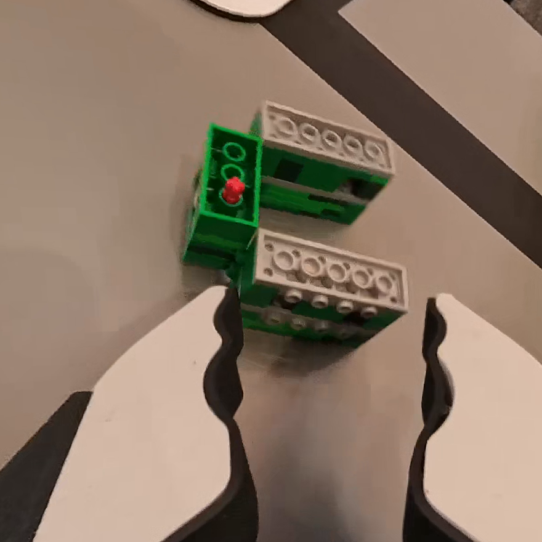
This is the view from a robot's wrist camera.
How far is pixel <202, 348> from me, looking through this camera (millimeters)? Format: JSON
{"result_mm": 102}
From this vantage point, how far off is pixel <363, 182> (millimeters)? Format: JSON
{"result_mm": 176}
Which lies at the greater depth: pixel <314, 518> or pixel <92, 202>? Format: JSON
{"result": "pixel <92, 202>"}
